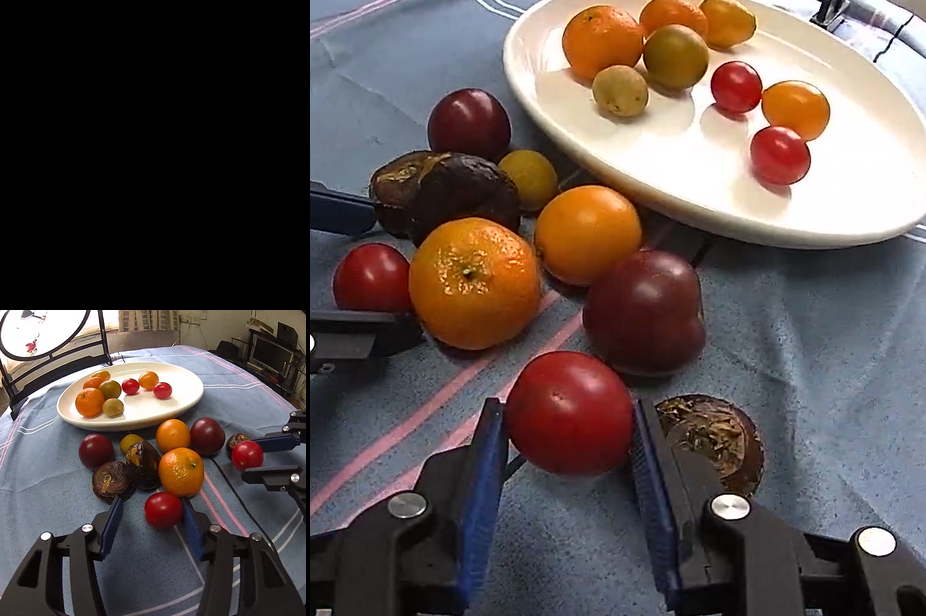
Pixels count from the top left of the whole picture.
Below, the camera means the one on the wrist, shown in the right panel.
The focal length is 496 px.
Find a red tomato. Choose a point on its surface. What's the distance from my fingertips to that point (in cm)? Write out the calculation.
Where the fingertips would meet: at (575, 424), depth ≈ 12.9 cm
Red tomato: at (568, 422), depth ≈ 10.9 cm
Forward = object depth - fingertip depth = 10.9 - 12.9 = -2.0 cm
Right of the fingertips ≈ -0.2 cm
Down from the fingertips ≈ -0.6 cm
Distance = sqrt(forward^2 + right^2 + down^2) = sqrt((-2.0)^2 + (-0.2)^2 + (-0.6)^2) = 2.1 cm
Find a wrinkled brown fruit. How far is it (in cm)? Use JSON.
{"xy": [716, 439], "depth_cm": 13.5}
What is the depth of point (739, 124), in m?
0.254
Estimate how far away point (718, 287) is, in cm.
19.3
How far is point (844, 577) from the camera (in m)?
0.060
